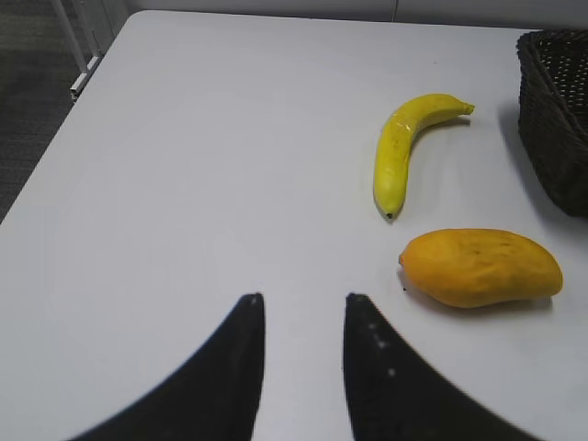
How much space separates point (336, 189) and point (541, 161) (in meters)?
0.183

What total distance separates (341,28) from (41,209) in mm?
423

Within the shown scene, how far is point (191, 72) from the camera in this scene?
547 millimetres

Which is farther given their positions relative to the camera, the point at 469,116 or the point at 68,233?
the point at 469,116

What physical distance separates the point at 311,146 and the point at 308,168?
0.031 metres

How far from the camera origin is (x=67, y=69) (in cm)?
180.4

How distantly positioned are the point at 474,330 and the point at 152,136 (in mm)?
357

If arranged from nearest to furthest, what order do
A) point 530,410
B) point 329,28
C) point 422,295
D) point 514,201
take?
point 530,410
point 422,295
point 514,201
point 329,28

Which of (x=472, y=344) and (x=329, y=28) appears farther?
(x=329, y=28)

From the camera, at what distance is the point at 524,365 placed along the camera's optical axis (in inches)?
12.61

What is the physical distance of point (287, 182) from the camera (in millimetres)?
432

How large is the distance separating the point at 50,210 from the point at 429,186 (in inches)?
13.91

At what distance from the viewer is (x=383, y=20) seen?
63.2 centimetres

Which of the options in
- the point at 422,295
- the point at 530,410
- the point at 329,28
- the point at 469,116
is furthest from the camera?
the point at 329,28

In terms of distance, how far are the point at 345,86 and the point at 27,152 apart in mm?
1382

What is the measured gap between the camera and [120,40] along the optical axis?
1.953 feet

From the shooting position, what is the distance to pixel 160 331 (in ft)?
1.130

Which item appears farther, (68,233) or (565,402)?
(68,233)

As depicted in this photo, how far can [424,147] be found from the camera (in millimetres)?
461

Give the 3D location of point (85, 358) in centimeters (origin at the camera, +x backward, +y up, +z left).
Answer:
(-33.5, -11.3, 15.3)

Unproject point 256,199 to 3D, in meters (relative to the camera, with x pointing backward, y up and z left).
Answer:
(-0.420, 0.005, 0.035)

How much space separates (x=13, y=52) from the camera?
1899 millimetres

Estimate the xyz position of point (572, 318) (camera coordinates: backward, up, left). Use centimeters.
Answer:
(-34.3, -8.5, -20.9)
